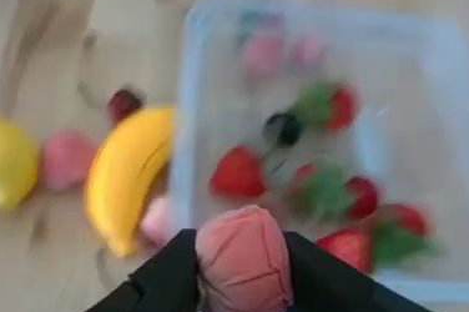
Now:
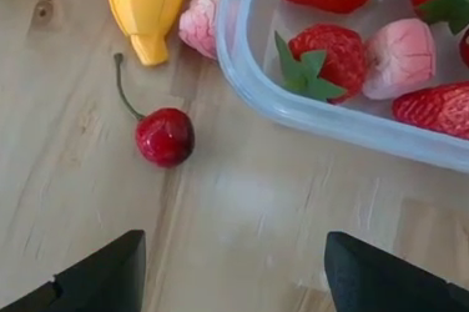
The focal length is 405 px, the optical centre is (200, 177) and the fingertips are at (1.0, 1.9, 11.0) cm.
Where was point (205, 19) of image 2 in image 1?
[159, 219]
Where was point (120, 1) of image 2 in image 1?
[99, 213]
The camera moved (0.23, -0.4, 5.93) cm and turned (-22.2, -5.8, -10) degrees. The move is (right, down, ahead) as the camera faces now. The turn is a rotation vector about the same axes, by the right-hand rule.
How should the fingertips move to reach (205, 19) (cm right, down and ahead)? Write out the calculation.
Same point in image 1: (159, 219)
Lens distortion: small
Corrected for the turn = (159, 219) rotated by (22.2, 5.8, 10) degrees = (207, 55)
Parallax in y = 55 − 19 = 36 px
Pixels from centre = 55 − 177 = -122 px
Depth = (focal length × move down − pixels from centre × move ahead) ÷ parallax = (405 × (-0.4) − (-122) × 5.93) ÷ 36 = (-162 − (-723.46)) ÷ 36 = 561.46 ÷ 36 = 15.6 cm
Right of the camera = (x − centre x) × depth ÷ focal length = (205 − 200) × 15.6 ÷ 405 = 0.2 cm
Down from the camera = (y − centre y) × depth ÷ focal length = (19 − 177) × 15.6 ÷ 405 = -6.1 cm
From the fingertips = (right, down, depth) − fingertips = (0.2, -6.1, 15.6) − (1.0, 1.9, 11.0) = (-0.8, -8.0, 4.6) cm
Between the fingers? no
